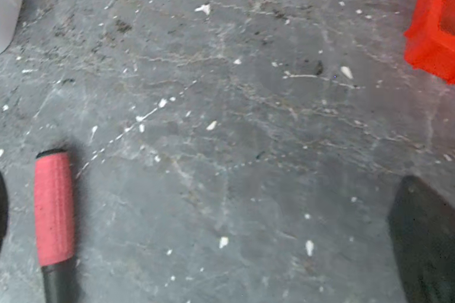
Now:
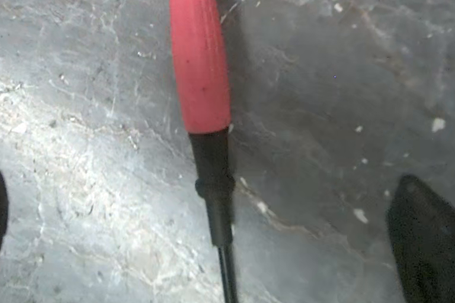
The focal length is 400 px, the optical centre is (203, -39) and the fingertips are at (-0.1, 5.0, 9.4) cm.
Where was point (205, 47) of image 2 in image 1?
[53, 197]
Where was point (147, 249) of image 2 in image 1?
out of view
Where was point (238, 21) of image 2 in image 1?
[88, 175]
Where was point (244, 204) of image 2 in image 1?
out of view
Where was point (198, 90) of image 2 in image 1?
[46, 232]
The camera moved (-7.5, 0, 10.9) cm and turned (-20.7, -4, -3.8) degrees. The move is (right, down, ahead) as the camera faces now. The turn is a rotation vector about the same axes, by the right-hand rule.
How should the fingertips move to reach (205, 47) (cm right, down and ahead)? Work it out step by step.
In image 1: (53, 197)
Lens distortion: small
Corrected for the turn = (53, 197) rotated by (20.7, 4, 3.8) degrees = (92, 20)
Shift in x = 92 - 205 = -113 px
Pixels from centre = 92 - 203 = -111 px
Depth = (focal length × move right - pixels from centre × move ahead) / shift = (400 × (-7.5) - (-111) × 10.9) / (-113) = (-3000 - (-1209.9)) / (-113) = -1790.1 / (-113) = 15.8 cm
Right of the camera ≈ 0.1 cm
Down from the camera ≈ 3.2 cm
Offset = (right, down, depth) - fingertips = (0.1, 3.2, 15.8) - (-0.1, 5.0, 9.4) = (0.2, -1.8, 6.4) cm
Between the fingers? no
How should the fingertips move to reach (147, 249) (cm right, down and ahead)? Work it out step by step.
In image 1: out of view, so can't triangulate
Depth by eye ≈ 16.5 cm
Right of the camera ≈ -2.3 cm
Down from the camera ≈ 11.2 cm
Offset = (right, down, depth) - fingertips = (-2.3, 11.2, 16.5) - (-0.1, 5.0, 9.4) = (-2.2, 6.2, 7.1) cm
Between the fingers? no
